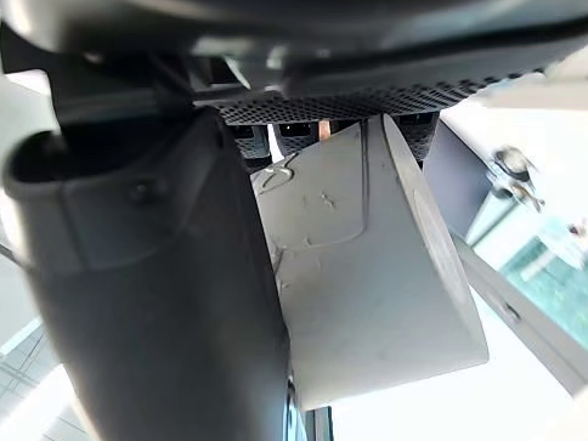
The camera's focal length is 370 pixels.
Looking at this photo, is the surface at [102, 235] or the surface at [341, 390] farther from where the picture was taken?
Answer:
surface at [341, 390]
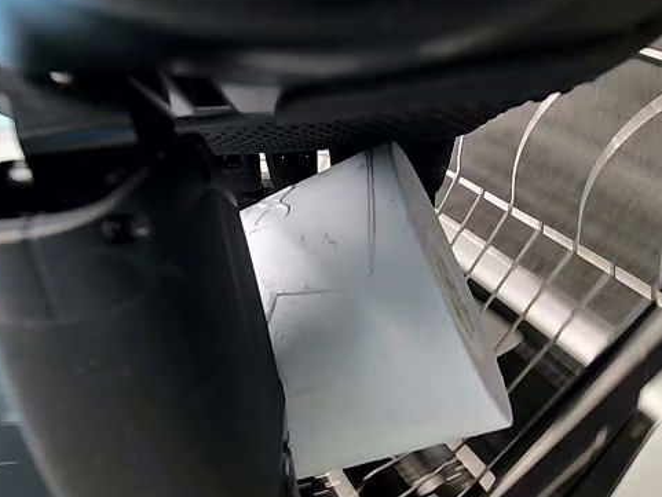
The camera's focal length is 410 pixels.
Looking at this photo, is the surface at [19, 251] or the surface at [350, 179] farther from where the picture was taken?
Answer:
surface at [350, 179]
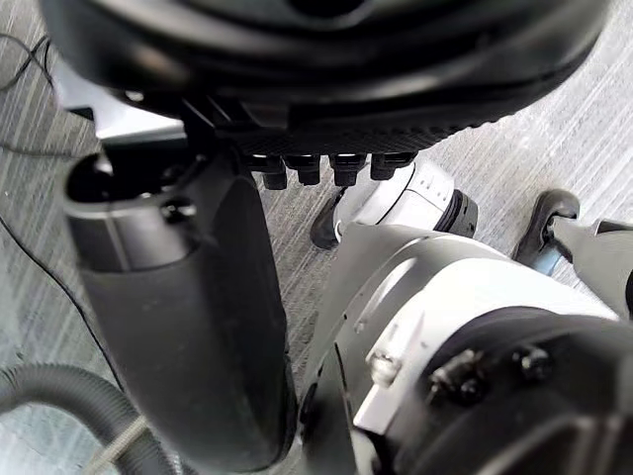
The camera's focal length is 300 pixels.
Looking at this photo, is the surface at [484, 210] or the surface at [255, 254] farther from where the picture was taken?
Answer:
surface at [484, 210]
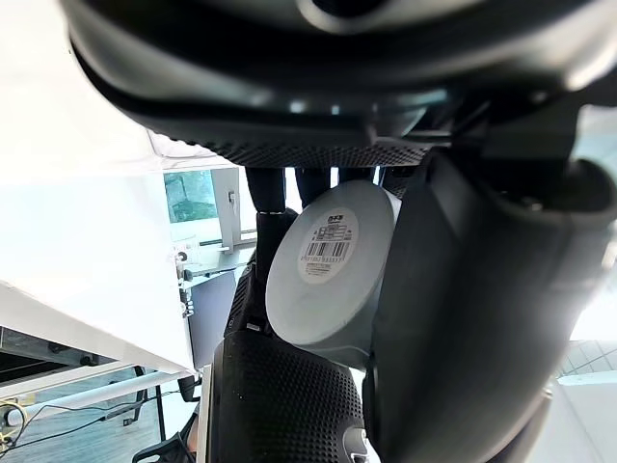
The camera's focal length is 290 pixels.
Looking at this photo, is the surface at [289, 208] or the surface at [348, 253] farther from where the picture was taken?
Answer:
surface at [289, 208]
